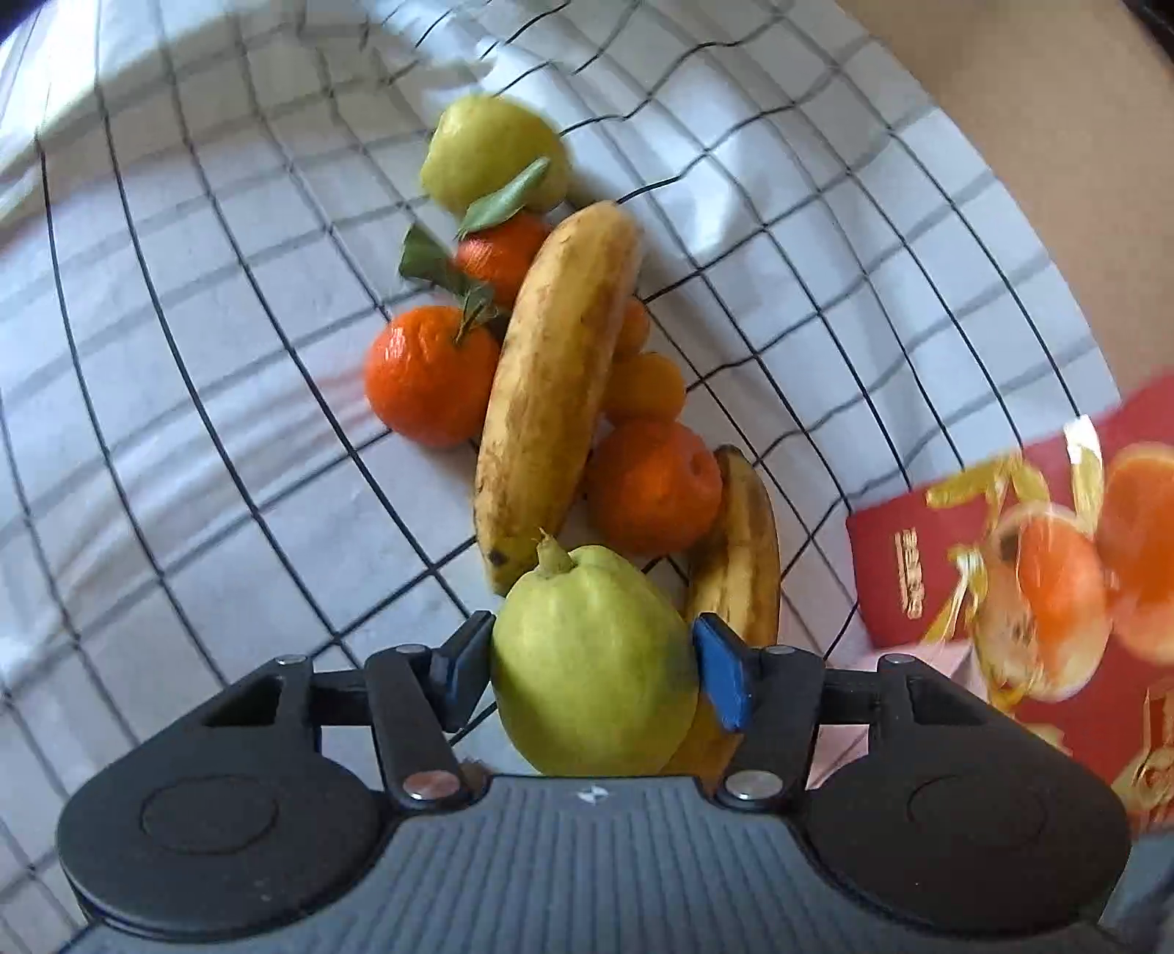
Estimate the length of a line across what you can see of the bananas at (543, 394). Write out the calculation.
Actual size ≈ 3.4 cm
Edge pixels: (494, 380), (602, 412)
Size in the image = √((602 − 494)² + (412 − 380)²) = 113 px
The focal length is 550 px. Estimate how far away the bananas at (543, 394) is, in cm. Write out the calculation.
Distance = focal length × actual size / size in the image = 550 × 3.4 / 113 = 16.5 cm
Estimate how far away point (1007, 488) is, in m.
0.19
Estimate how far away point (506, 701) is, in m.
0.12
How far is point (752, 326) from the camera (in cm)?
24.2
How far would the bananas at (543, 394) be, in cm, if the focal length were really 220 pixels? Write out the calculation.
Distance = focal length × actual size / size in the image = 220 × 3.4 / 113 = 6.6 cm
